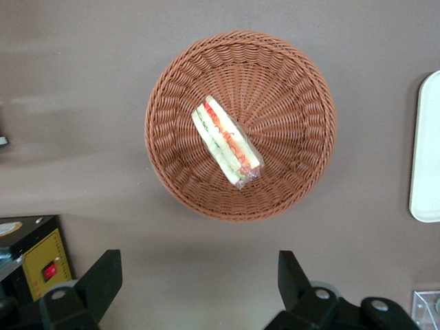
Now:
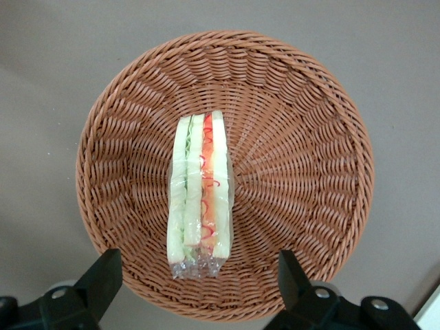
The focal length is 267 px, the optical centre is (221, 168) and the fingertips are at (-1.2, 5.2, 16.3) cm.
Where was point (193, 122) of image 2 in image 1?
[199, 111]
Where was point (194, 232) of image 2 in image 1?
[236, 163]
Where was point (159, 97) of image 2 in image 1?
[172, 111]
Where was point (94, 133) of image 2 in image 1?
[155, 153]
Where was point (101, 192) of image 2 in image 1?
[179, 182]
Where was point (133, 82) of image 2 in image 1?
[155, 114]
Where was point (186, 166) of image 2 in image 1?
[211, 136]
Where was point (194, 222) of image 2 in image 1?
[232, 159]
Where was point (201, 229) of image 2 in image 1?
[238, 160]
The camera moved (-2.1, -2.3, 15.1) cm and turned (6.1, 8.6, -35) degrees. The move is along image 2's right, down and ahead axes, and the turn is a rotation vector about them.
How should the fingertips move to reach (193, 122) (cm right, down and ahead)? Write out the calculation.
Match in image 1: (199, 111)
Lens distortion: small
Without the rotation = (199, 111) rotated by (-6.1, -8.6, 35) degrees = (190, 124)
Disparity in x = 190 − 193 = -3 px, too small to triangulate
Estimated depth ≈ 25.7 cm
Right of the camera = (x − centre x) × depth / focal length = (193 − 221) × 25.7 / 267 = -2.7 cm
Down from the camera = (y − centre y) × depth / focal length = (122 − 168) × 25.7 / 267 = -4.4 cm
Offset = (right, down, depth) − fingertips = (-2.7, -4.4, 25.7) − (-1.2, 5.2, 16.3) = (-1.5, -9.6, 9.4) cm
Between the fingers? no
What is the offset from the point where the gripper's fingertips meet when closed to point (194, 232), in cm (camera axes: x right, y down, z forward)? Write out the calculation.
Match in image 1: (236, 163)
Lens distortion: small
Without the rotation = (236, 163) rotated by (-6.1, -8.6, 35) degrees = (190, 187)
Disparity in y = 187 − 232 = -45 px
Pixels from centre = 187 − 168 = 19 px
Depth = (focal length × move down − pixels from centre × move ahead) / disparity = (267 × (-2.3) − 19 × 15.1) / (-45) = (-614.1 − 286.9) / (-45) = -901 / (-45) = 20.0 cm
Right of the camera = (x − centre x) × depth / focal length = (194 − 221) × 20.0 / 267 = -2.0 cm
Down from the camera = (y − centre y) × depth / focal length = (232 − 168) × 20.0 / 267 = 4.8 cm
Offset = (right, down, depth) − fingertips = (-2.0, 4.8, 20.0) − (-1.2, 5.2, 16.3) = (-0.8, -0.4, 3.7) cm
Between the fingers? no
